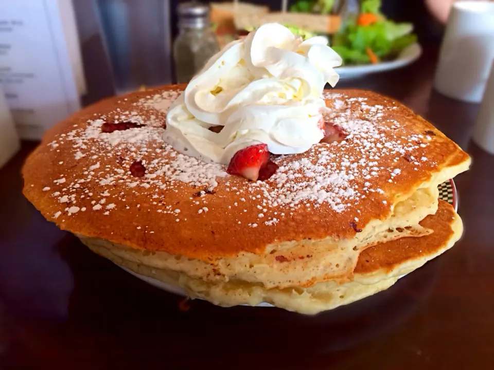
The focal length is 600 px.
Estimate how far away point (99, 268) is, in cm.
35.4
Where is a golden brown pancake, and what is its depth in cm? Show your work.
Pixel: (239, 208)
Edges: (25, 190), (464, 168)
Size in pixels = √((464 − 25)² + (190 − 168)²) = 440 px
True size ≈ 23.4 cm
Depth = focal length × true size / size in pixels = 600 × 23.4 / 440 = 31.9 cm
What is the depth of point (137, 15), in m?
0.626
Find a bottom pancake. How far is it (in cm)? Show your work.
Pixel: (322, 293)
Edges: (88, 246), (459, 236)
Size in pixels = √((459 − 88)² + (246 − 236)²) = 371 px
True size ≈ 19.1 cm
Depth = focal length × true size / size in pixels = 600 × 19.1 / 371 = 30.9 cm
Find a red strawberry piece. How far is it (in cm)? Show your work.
Pixel: (249, 161)
Edges: (229, 173), (267, 150)
Size in pixels = √((267 − 229)² + (173 − 150)²) = 44 px
True size ≈ 2.5 cm
Depth = focal length × true size / size in pixels = 600 × 2.5 / 44 = 34.1 cm
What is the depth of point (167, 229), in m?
0.299
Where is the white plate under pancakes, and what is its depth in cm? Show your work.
Pixel: (444, 194)
Edges: (135, 276), (457, 194)
Size in pixels = √((457 − 135)² + (276 − 194)²) = 332 px
True size ≈ 19.9 cm
Depth = focal length × true size / size in pixels = 600 × 19.9 / 332 = 36.0 cm
